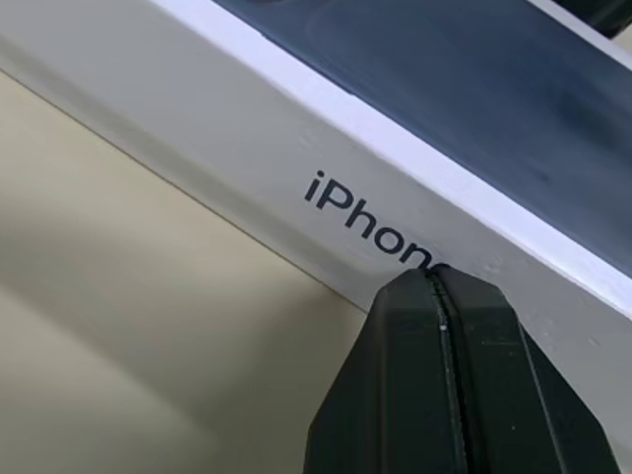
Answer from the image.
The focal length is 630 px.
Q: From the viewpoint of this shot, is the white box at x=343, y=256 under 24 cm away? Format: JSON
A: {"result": true}
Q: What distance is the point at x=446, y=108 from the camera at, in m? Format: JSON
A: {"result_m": 0.105}
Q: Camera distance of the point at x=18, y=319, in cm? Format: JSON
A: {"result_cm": 9.4}
